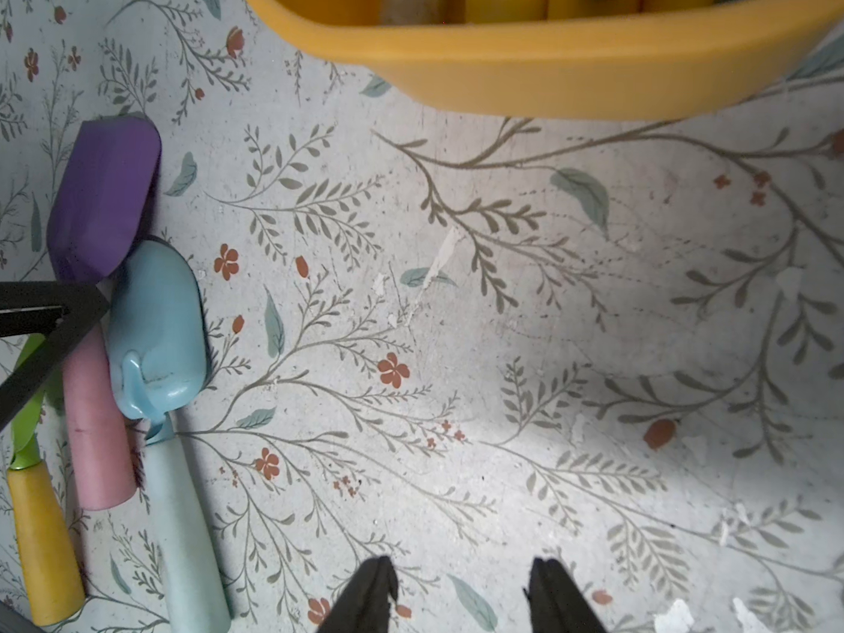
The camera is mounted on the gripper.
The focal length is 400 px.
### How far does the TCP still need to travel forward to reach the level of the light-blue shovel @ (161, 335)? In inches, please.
4.9 inches

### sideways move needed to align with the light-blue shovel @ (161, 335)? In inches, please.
left 6.1 inches

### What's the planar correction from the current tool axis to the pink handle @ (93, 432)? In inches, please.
left 8.0 inches, down 1.9 inches

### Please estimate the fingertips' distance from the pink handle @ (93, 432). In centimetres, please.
23.9 centimetres

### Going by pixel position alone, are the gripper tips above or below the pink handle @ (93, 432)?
below

